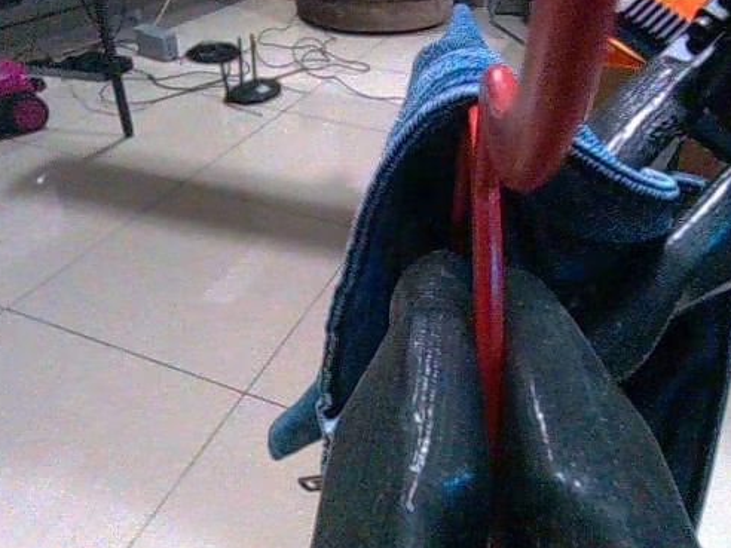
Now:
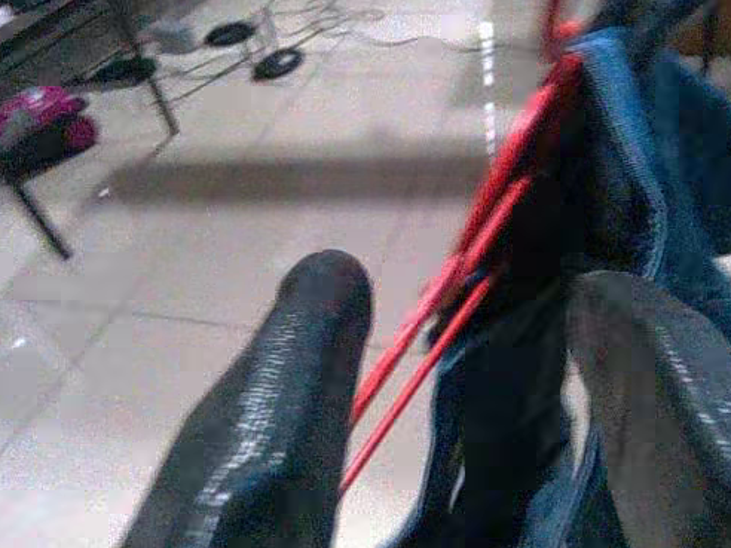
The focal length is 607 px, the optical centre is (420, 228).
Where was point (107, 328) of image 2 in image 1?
out of view
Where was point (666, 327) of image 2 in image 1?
on the gripper
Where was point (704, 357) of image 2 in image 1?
on the gripper
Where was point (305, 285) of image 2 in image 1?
on the gripper
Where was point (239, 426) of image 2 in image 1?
on the gripper
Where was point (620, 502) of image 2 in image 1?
on the gripper
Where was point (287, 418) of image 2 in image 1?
on the gripper
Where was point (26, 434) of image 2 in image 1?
out of view
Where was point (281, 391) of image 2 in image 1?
on the gripper
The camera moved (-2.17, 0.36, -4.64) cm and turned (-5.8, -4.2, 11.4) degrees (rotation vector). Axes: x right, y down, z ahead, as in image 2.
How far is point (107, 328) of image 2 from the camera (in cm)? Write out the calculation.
Match in image 1: out of view, so can't triangulate
Depth ≈ 123.6 cm
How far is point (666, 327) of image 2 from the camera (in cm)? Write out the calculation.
Match in image 1: it moves with the camera, so can't triangulate
Depth ≈ 7.3 cm
